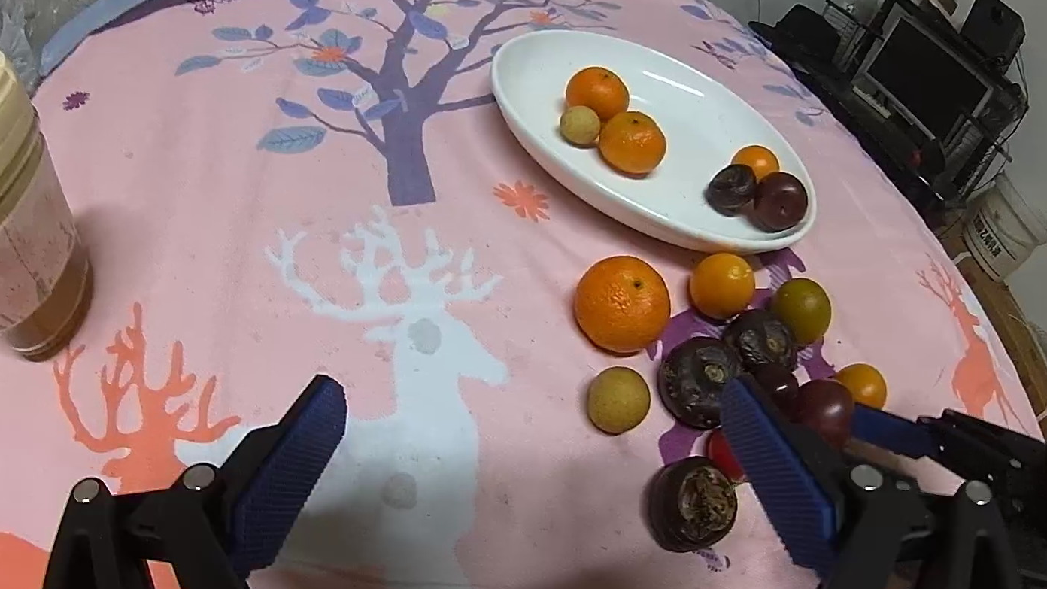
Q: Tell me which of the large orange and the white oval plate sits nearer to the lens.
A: The large orange.
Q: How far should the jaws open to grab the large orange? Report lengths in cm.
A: 4.4 cm.
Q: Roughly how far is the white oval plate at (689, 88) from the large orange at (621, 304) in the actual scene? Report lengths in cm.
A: 29.2 cm.
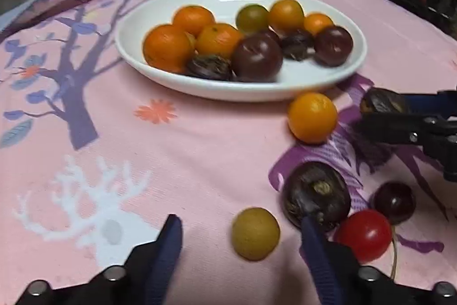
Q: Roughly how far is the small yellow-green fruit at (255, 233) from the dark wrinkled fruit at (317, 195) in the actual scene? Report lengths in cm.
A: 4.2 cm.
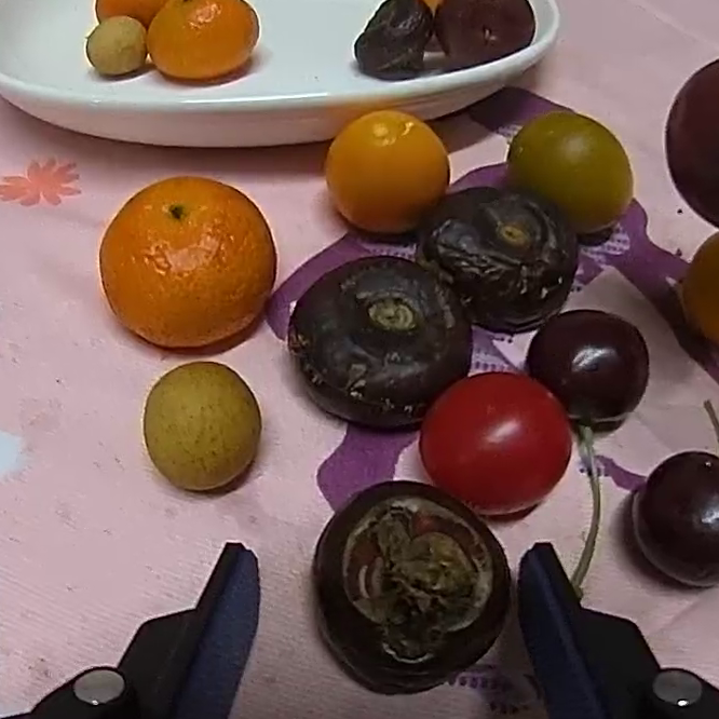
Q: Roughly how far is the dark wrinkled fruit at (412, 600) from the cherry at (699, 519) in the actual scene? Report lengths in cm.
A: 6.0 cm.
